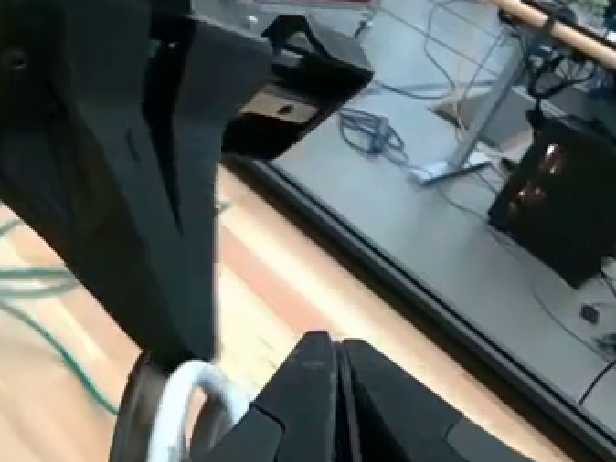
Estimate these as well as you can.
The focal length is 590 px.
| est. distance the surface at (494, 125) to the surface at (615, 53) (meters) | 0.9 |
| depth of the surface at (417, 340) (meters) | 0.4 |
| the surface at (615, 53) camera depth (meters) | 2.0 |
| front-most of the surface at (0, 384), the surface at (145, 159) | surface at (145, 159) |
